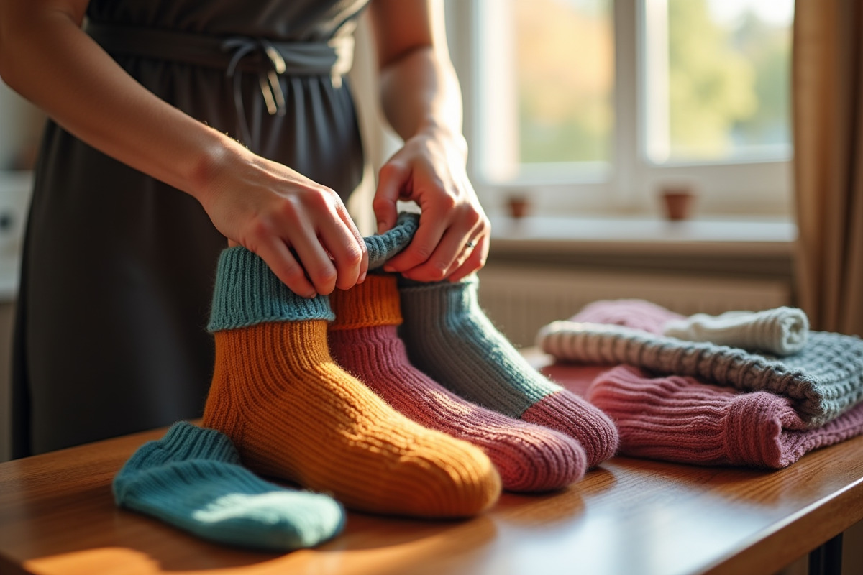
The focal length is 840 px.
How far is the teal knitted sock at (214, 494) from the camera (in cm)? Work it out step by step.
Edge pixels: (131, 455), (336, 535)
True span: about 14.2 cm
Span in pixels = sqrt((336 - 131)^2 + (535 - 455)^2) = 220 px
Distance = focal length * true span / span in pixels = 840 * 14.2 / 220 = 54.2 cm
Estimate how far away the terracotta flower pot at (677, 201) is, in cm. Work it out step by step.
Edge pixels: (677, 186), (677, 221)
True span: about 7.6 cm
Span in pixels = 221 - 186 = 35 px
Distance = focal length * true span / span in pixels = 840 * 7.6 / 35 = 182.4 cm
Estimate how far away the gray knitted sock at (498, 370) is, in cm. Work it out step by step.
Edge pixels: (411, 282), (588, 467)
True span: about 22.6 cm
Span in pixels = sqrt((588 - 411)^2 + (467 - 282)^2) = 256 px
Distance = focal length * true span / span in pixels = 840 * 22.6 / 256 = 74.2 cm
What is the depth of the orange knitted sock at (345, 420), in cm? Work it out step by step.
Edge pixels: (212, 323), (438, 517)
True span: about 21.7 cm
Span in pixels = sqrt((438 - 212)^2 + (517 - 323)^2) = 298 px
Distance = focal length * true span / span in pixels = 840 * 21.7 / 298 = 61.2 cm
